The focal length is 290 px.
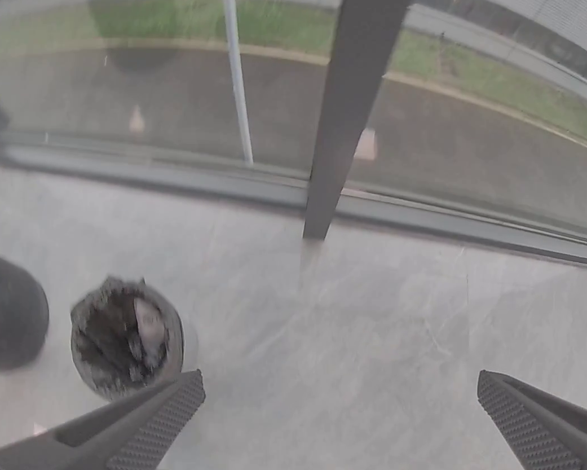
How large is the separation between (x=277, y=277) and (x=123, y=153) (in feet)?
2.060

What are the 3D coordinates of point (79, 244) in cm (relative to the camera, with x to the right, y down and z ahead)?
(-66.1, 2.9, 80.8)

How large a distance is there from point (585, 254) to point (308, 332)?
1125 millimetres

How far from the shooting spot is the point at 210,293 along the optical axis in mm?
788

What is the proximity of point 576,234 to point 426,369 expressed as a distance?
2.677 feet

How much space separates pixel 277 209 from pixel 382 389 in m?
0.583

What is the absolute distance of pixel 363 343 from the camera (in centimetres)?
74.3

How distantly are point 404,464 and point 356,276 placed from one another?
53.3cm

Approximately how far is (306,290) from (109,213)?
2.135ft

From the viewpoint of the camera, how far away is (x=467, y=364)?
71.4cm

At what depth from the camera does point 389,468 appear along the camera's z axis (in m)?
0.608

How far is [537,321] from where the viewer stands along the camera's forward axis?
0.759 meters

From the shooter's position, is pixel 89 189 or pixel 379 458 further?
pixel 89 189

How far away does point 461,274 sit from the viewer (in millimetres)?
819

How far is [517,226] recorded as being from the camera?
818 mm

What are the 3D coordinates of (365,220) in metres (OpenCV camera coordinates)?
(0.219, -0.042, 0.871)

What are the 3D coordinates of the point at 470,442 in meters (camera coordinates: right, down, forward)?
(0.479, 0.591, 0.624)

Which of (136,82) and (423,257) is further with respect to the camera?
(423,257)

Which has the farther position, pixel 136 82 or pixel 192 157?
pixel 192 157

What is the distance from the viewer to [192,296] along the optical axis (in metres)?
0.784

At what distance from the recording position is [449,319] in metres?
0.767
